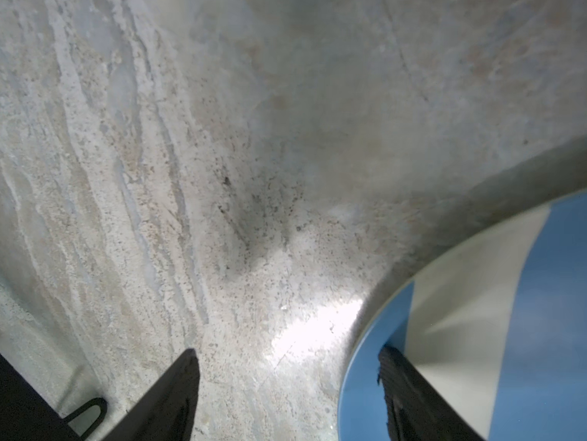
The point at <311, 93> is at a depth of 3.3 in.
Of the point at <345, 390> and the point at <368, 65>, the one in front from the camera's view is the point at <368, 65>.
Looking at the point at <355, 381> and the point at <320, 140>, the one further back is the point at <355, 381>.
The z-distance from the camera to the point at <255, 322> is 4.7 in.
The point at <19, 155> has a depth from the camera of 5.2 in.
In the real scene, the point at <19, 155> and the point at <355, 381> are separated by 7.8 in, point to point.
